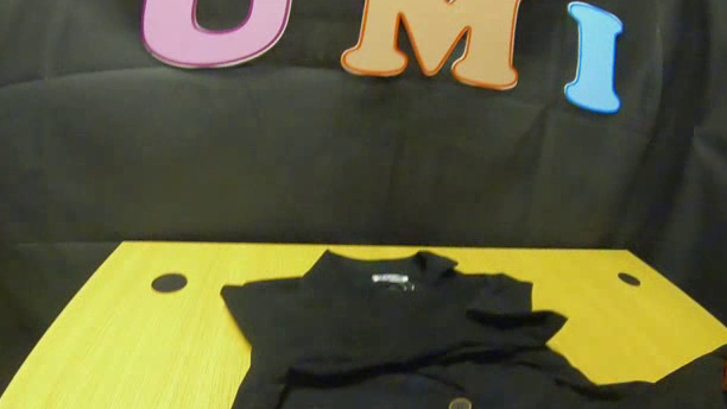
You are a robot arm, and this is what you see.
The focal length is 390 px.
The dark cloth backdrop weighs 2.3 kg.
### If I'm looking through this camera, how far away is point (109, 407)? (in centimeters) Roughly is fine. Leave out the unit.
24

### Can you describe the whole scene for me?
A black garment with a collar lies on a yellow table that has a dark round spot near each of its far corners. Behind the table hangs a dark cloth backdrop with large colourful letters on it, in pink, orange-tan and blue.

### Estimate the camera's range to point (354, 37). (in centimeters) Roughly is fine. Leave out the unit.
60

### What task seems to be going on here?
Folding or spreading out a garment

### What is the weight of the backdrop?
2.3 kg

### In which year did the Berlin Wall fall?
1989

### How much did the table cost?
I can't tell the table's price from a photo.

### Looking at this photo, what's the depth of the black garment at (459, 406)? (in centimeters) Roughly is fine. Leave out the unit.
28

